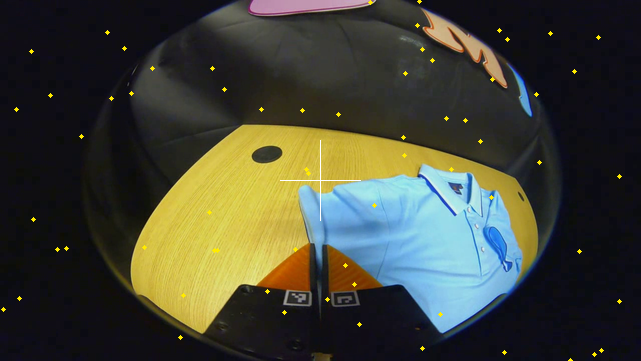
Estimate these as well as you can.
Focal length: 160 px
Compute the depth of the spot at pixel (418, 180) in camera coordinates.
Roughly 0.198 m.

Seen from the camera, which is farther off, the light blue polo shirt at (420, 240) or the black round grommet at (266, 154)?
Farther: the black round grommet

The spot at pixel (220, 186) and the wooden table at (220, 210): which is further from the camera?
The spot at pixel (220, 186).

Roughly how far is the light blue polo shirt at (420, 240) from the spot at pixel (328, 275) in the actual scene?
That's roughly 0.112 m.

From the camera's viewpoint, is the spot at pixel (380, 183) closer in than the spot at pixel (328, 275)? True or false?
False.

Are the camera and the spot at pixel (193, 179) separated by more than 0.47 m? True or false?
False.

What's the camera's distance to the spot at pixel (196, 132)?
0.321 m.

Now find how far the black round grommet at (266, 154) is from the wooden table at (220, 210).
roughly 0.123 m

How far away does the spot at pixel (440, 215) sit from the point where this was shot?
Looks like 0.157 m.

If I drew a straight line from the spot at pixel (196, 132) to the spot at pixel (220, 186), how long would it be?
Best guess: 0.305 m.

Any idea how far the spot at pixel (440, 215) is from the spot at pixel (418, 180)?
0.066 m

